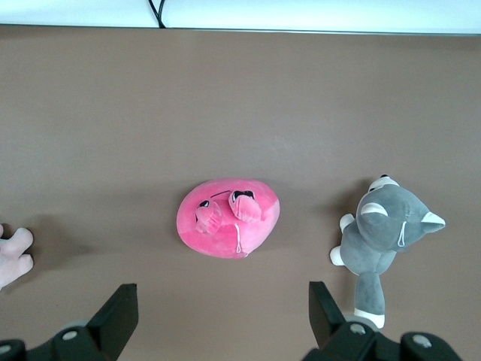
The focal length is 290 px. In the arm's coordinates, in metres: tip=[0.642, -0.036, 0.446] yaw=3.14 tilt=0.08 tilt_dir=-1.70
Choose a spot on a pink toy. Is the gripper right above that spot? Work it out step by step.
Pink toy: pixel (228, 216)
Where the gripper would land: (231, 213)
Offset right in the picture ≈ -0.006 m
Offset up in the picture ≈ -0.003 m
Picture right, in the arm's axes = (cos(yaw), sin(yaw)) = (cos(3.14), sin(3.14)) = (-1.000, 0.002)
Picture up, in the arm's axes = (-sin(yaw), cos(yaw)) = (-0.002, -1.000)
Move = offset right × picture right + offset up × picture up = -0.006 × (-1.000, 0.002) + (-0.003) × (-0.002, -1.000) = (0.006, 0.003) m
New position = tip + move = (0.642, -0.036) + (0.006, 0.003) = (0.648, -0.033) m
Distance to move = √(0.006² + 0.003²) = 0.007 m
Lined up (within 0.02 m)? 0.007 < 0.02, so yes
